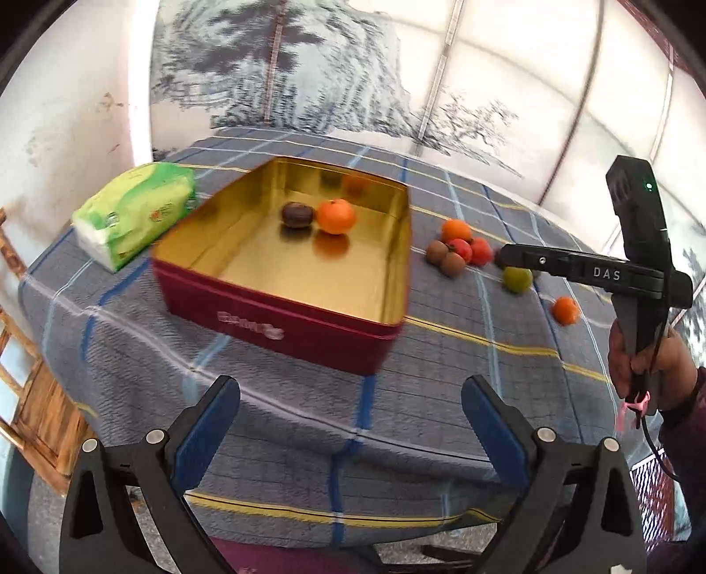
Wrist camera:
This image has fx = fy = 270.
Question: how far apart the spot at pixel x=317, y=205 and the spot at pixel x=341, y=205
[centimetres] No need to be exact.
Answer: 8 centimetres

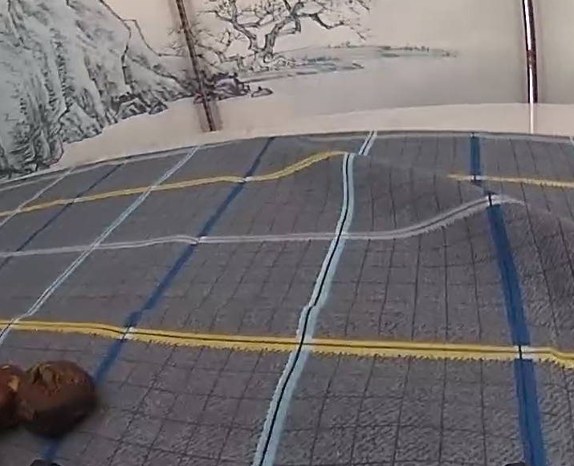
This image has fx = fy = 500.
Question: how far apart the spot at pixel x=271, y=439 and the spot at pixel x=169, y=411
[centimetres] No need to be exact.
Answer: 5 centimetres

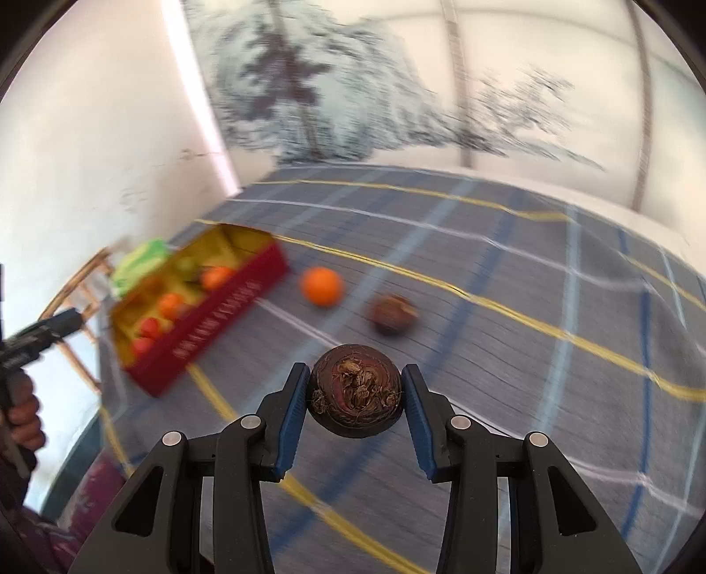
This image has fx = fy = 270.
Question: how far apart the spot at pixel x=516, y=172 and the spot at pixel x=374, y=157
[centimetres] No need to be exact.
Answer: 42 centimetres

